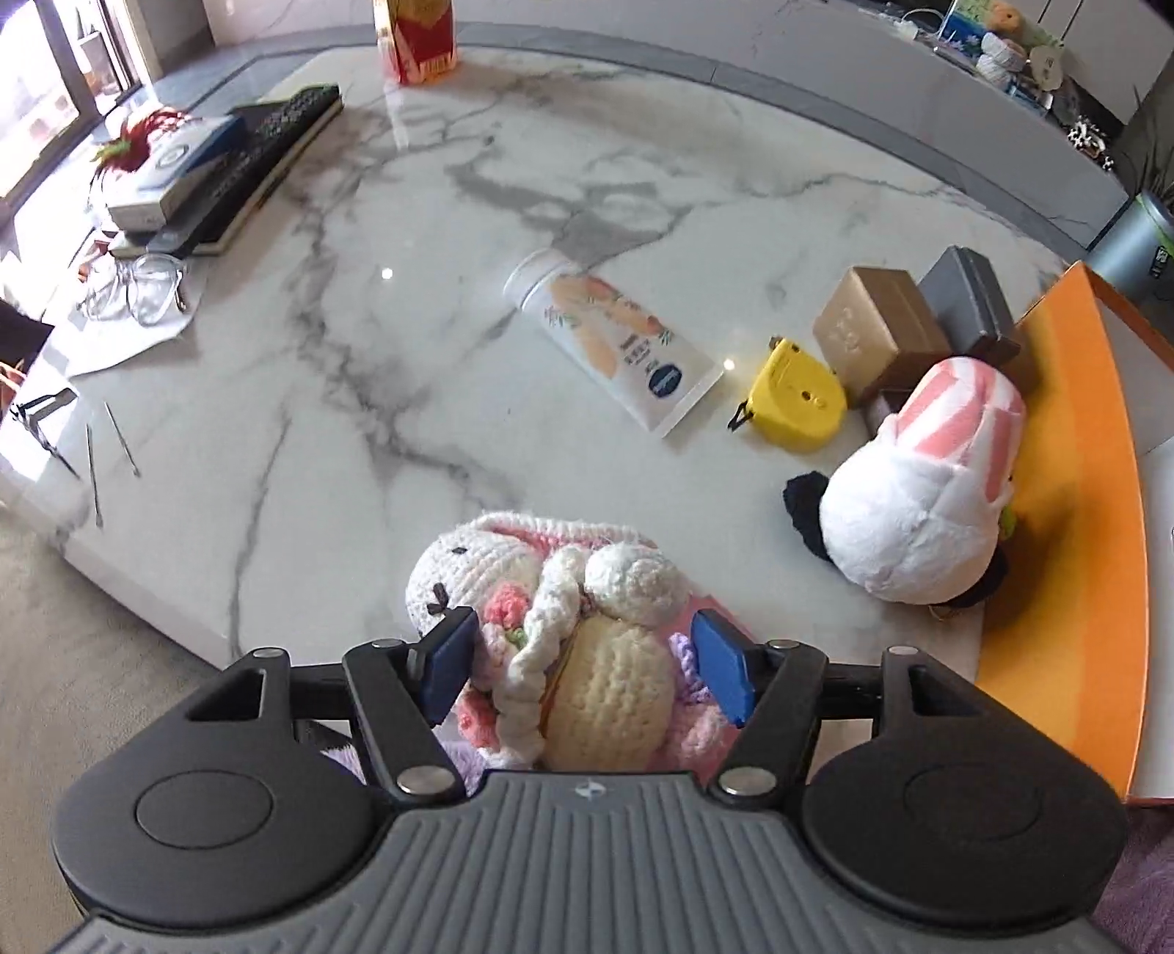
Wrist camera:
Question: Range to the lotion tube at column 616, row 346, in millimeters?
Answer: It's roughly 262 millimeters from the lens.

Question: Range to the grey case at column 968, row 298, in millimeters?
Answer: It's roughly 236 millimeters from the lens.

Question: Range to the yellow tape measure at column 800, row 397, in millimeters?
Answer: It's roughly 258 millimeters from the lens.

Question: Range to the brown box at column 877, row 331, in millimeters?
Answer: It's roughly 240 millimeters from the lens.

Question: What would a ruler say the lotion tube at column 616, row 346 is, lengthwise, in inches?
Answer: That's around 4.6 inches.

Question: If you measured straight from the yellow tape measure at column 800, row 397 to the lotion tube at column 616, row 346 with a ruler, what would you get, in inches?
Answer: My estimate is 3.8 inches.

